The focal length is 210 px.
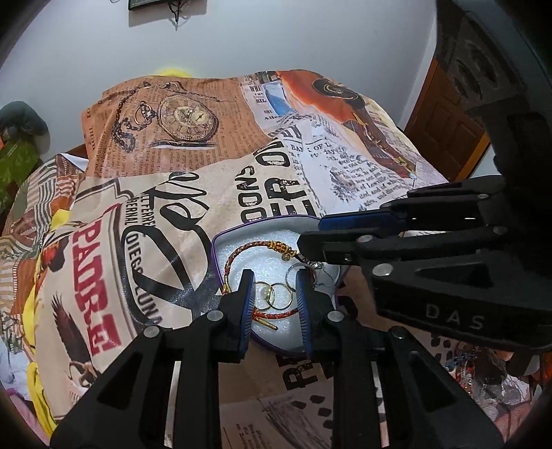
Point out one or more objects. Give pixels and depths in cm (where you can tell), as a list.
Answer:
- red-and-gold braided bracelet (241,250)
- bedspread (172,214): 18.6 cm
- wooden door (445,110)
- purple-rimmed tin (220,241): 14.1 cm

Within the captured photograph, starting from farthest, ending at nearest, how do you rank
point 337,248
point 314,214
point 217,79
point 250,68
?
point 250,68 > point 217,79 > point 314,214 > point 337,248

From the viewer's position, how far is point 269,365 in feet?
0.40

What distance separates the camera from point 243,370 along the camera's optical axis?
0.12 metres

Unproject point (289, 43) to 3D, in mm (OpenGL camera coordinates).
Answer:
(82, 1072, -934)

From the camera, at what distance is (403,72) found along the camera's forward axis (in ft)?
4.14

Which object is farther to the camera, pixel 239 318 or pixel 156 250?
pixel 156 250

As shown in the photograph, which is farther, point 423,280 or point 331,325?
point 331,325

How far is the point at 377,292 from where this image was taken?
2.39 inches

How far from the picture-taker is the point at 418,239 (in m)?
0.07

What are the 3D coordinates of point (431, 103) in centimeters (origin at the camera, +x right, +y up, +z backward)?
(141.5, 108.3, -131.3)

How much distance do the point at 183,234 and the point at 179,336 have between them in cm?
11.5

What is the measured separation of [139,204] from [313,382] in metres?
0.23

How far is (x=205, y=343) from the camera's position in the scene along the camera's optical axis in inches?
2.46

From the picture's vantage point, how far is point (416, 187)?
0.820 ft

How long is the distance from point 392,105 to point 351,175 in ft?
6.46

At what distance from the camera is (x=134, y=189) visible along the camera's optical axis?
0.28 meters

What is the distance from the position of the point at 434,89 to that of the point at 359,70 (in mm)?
801
